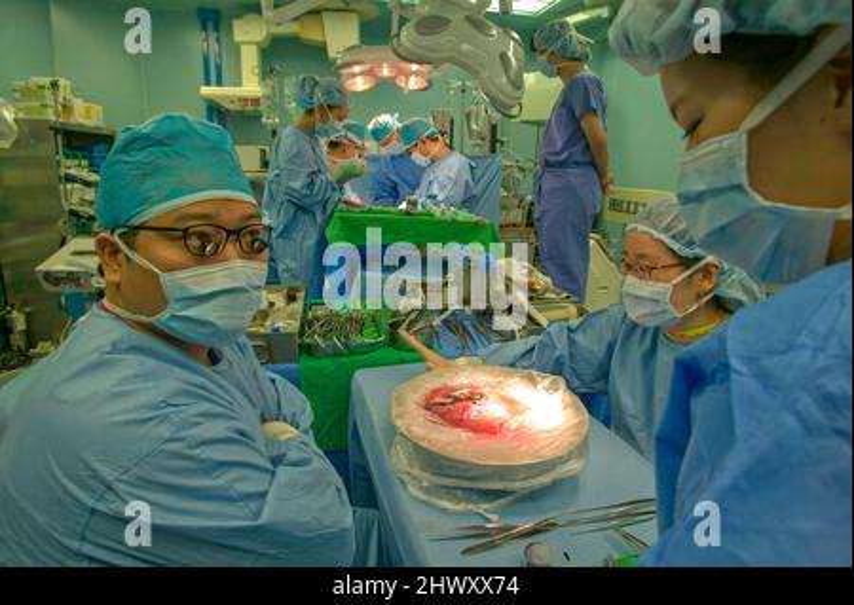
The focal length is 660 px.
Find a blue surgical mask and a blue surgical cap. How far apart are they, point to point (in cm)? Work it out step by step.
Blue surgical mask: pixel (204, 300), depth ≈ 79.6 cm
Blue surgical cap: pixel (167, 171), depth ≈ 78.2 cm
Difference across the image ≈ 15.8 cm
Depth difference = 79.6 − 78.2 = 1.4 cm
Distance = √(difference across the image² + depth difference²) = √(15.8² + 1.4²) = 15.9 cm
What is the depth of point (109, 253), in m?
0.80
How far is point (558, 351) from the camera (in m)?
1.11
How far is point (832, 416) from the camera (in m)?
0.42
